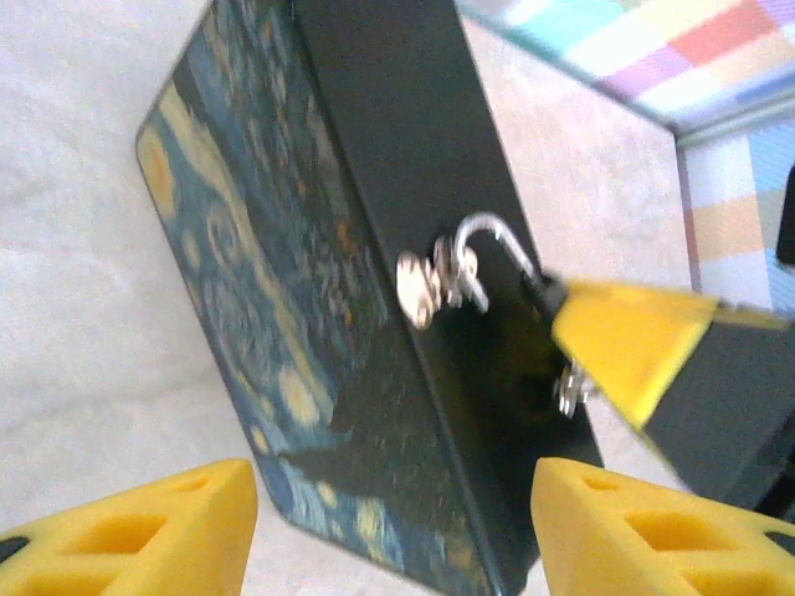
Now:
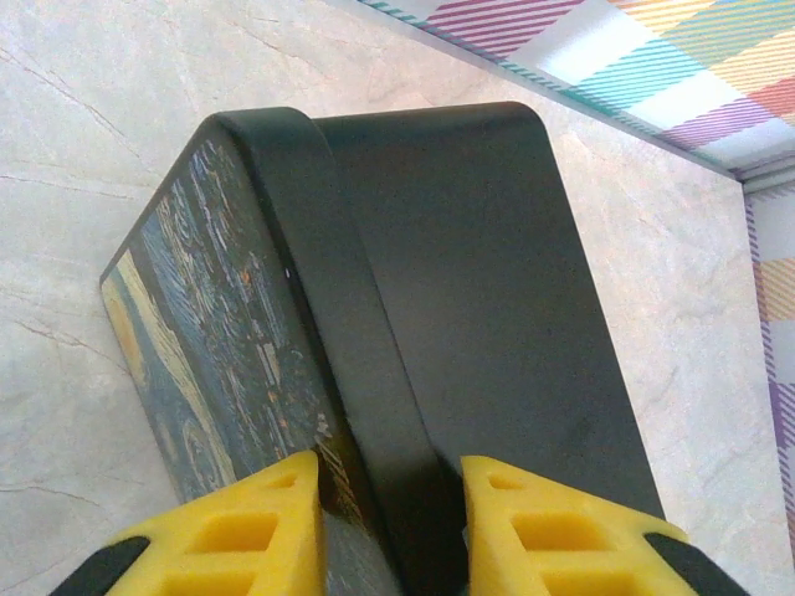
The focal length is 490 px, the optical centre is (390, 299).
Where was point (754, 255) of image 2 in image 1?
[685, 200]
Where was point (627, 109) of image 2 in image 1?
[565, 53]
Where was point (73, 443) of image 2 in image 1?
[93, 228]
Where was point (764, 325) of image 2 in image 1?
[693, 264]
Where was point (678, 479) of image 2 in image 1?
hidden
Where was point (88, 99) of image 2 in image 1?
out of view
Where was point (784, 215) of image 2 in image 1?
[712, 166]
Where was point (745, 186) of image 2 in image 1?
[679, 140]
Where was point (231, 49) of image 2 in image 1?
out of view
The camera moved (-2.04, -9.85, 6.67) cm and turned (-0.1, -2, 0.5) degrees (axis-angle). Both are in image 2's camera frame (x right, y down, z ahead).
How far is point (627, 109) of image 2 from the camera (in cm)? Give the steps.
Match in image 1: (565, 53)
Lens distortion: small
With the camera's turn undone = (565, 53) rotated by (0.1, 2, -0.5) degrees = (583, 47)
Parallax in y = 47 - 109 = -62 px
Pixels from centre = 47 - 299 = -252 px
Depth = (focal length * move down - pixels from centre * move ahead) / parallax = (490 * (-9.85) - (-252) * 6.67) / (-62) = (-4826.5 - (-1680.84)) / (-62) = -3145.66 / (-62) = 50.7 cm
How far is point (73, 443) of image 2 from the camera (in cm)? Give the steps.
Match in image 1: (93, 228)
Lens distortion: small
With the camera's turn undone = (93, 228) rotated by (0.1, 2, -0.5) degrees = (115, 231)
Parallax in y = 231 - 443 = -212 px
Pixels from centre = 231 - 299 = -68 px
Depth = (focal length * move down - pixels from centre * move ahead) / parallax = (490 * (-9.85) - (-68) * 6.67) / (-212) = (-4826.5 - (-453.56)) / (-212) = -4372.94 / (-212) = 20.6 cm
